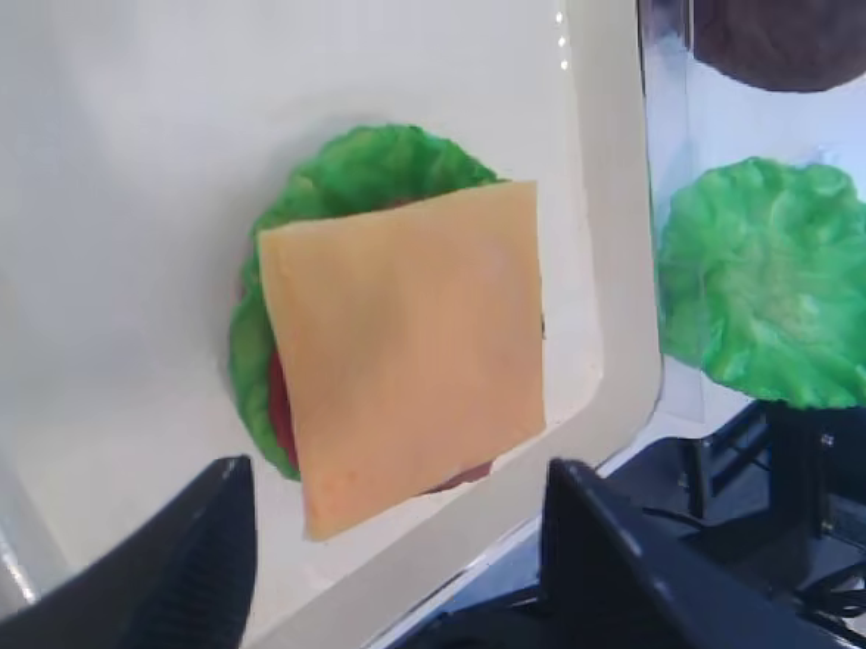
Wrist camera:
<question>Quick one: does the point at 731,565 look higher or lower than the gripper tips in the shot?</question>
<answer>Lower</answer>
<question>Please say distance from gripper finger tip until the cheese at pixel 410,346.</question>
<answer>Approx. 3 inches</answer>
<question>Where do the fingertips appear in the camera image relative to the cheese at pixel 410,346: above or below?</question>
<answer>Below</answer>
